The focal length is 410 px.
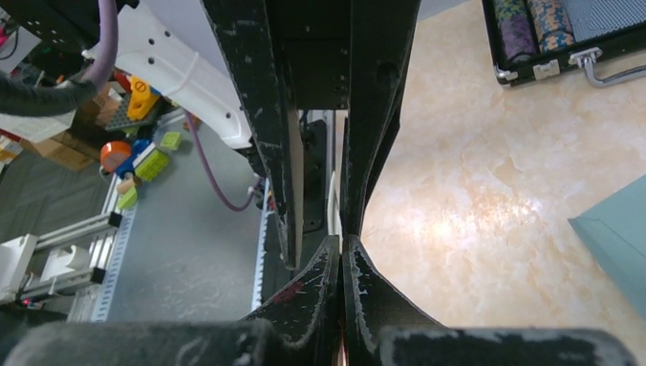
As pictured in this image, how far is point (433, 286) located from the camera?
0.47 m

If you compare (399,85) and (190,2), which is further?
(190,2)

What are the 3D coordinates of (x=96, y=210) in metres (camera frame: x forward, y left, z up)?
(2.539, 1.334, -0.165)

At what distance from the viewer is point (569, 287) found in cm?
39.6

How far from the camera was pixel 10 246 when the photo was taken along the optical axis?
3.195 feet

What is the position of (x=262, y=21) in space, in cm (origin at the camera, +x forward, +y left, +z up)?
(13.0, 1.9, 5.0)

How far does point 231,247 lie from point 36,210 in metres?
2.99

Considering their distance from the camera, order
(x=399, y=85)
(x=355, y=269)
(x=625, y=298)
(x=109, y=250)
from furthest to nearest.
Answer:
(x=109, y=250)
(x=625, y=298)
(x=399, y=85)
(x=355, y=269)

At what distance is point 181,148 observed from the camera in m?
0.89

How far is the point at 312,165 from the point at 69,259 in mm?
604

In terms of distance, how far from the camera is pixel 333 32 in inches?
5.56

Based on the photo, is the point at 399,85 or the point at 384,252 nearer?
the point at 399,85

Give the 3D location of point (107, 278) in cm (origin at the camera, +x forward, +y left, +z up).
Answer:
(82.2, 41.3, -18.4)

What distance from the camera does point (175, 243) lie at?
760 millimetres

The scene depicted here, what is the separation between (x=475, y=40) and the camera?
60.3 centimetres

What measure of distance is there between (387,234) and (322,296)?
45.9 cm

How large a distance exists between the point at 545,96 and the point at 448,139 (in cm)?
13.1

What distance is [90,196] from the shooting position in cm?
267.7

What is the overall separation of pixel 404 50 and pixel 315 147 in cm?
54.8

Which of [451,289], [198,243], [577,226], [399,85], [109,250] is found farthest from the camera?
[109,250]

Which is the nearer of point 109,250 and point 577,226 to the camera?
point 577,226

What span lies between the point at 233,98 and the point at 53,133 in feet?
7.78

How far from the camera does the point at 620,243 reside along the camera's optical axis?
38.7 cm
